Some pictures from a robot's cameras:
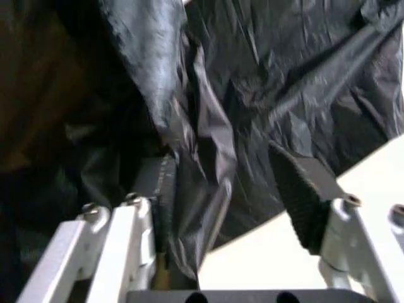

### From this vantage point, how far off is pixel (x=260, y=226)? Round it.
Around 35 cm.

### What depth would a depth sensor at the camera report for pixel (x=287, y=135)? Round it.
Around 34 cm.

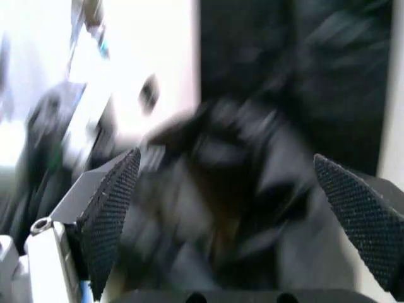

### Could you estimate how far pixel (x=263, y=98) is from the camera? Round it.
Around 40 cm.

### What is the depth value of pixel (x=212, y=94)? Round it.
Around 42 cm.

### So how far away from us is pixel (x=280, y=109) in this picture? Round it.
Around 38 cm.

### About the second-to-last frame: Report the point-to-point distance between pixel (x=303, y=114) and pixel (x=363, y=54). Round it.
Around 11 cm.

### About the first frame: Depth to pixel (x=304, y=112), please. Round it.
Around 34 cm.

